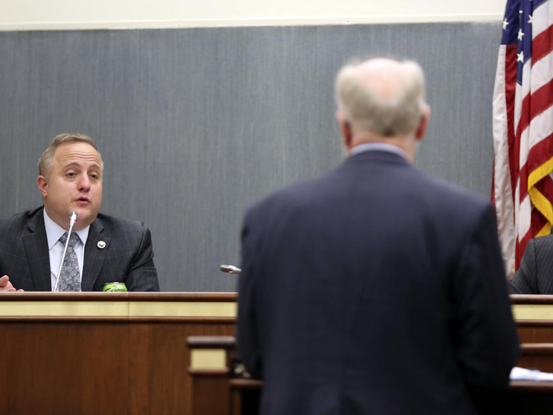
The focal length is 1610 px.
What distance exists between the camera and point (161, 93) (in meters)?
10.7

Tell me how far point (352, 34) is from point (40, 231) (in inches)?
149

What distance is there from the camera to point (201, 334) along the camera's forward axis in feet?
18.2

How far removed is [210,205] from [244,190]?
0.25 m

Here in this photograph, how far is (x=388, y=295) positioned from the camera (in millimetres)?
2931

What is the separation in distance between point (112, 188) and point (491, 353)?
25.8 ft

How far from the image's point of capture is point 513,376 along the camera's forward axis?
12.2 ft

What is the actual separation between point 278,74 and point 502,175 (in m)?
1.73

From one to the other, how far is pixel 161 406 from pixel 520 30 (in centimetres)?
492

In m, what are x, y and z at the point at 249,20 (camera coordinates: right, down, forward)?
(-0.18, -1.24, 10.66)

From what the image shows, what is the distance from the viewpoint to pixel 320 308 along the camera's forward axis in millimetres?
3012

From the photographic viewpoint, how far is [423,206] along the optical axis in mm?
2976

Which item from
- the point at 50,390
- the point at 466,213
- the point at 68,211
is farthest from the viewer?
the point at 68,211

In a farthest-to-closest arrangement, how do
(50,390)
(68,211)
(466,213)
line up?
(68,211)
(50,390)
(466,213)

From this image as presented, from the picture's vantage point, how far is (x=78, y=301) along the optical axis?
5.56 m

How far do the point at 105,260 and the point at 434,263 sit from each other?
4.32 metres

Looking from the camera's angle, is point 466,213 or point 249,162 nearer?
point 466,213

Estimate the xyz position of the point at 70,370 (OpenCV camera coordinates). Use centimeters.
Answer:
(-70, 56, 548)

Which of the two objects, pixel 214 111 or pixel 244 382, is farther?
pixel 214 111

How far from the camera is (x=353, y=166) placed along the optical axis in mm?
3134

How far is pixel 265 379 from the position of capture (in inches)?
126

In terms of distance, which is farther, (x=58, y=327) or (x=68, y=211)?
(x=68, y=211)

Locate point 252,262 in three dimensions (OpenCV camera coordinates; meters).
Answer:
(-0.05, 0.11, 3.20)
